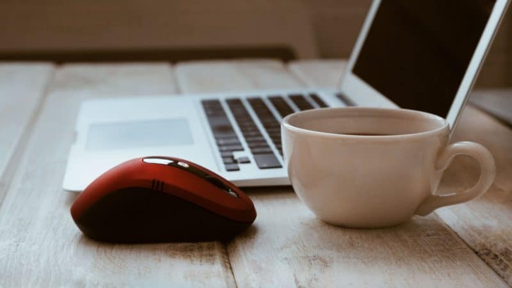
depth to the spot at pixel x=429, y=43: 823 mm
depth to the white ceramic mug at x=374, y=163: 613 mm
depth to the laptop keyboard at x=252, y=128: 825 mm
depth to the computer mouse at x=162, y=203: 614 mm
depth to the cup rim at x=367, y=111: 670 mm
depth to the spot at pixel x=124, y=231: 620 mm
